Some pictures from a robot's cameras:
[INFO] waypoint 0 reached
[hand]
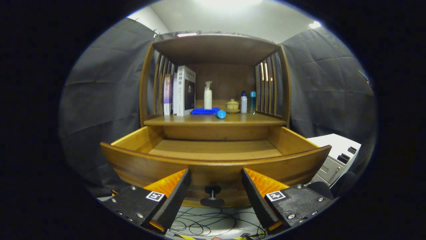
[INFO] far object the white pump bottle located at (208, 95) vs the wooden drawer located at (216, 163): white pump bottle
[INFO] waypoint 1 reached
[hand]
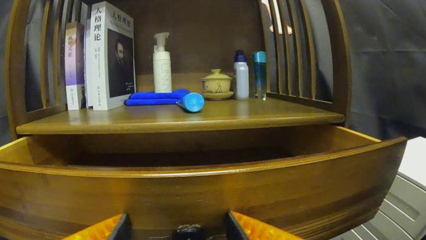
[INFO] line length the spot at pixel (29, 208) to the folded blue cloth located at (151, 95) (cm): 36.6
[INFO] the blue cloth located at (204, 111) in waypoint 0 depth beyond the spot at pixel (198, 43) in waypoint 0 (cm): 20.0
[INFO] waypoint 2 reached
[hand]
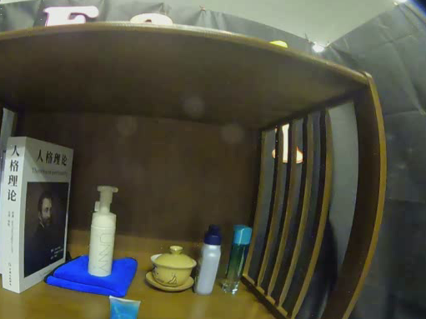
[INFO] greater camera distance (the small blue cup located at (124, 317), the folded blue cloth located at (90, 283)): folded blue cloth
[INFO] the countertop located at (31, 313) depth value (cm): 23.2
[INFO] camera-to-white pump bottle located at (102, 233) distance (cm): 41.2
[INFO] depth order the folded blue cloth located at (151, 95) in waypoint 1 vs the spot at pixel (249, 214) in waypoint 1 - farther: folded blue cloth located at (151, 95) in waypoint 1
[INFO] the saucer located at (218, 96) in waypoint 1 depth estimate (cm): 48.8
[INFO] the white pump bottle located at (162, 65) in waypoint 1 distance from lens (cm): 47.0
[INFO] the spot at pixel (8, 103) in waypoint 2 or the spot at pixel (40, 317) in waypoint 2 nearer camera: spot at pixel (40, 317) in waypoint 2
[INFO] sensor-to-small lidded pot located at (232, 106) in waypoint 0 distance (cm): 55.4
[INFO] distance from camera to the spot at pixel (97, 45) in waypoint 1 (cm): 34.2
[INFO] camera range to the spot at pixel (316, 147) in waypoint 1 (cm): 33.6
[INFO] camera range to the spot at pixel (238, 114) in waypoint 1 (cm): 30.8
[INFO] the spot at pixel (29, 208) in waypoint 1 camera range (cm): 11.0
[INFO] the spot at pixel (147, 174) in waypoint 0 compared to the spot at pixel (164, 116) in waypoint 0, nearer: spot at pixel (147, 174) in waypoint 0
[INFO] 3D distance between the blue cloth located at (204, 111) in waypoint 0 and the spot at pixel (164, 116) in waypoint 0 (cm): 19.9
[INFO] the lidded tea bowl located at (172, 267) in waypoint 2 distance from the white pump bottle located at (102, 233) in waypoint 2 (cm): 13.6
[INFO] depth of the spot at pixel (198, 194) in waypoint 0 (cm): 14.8
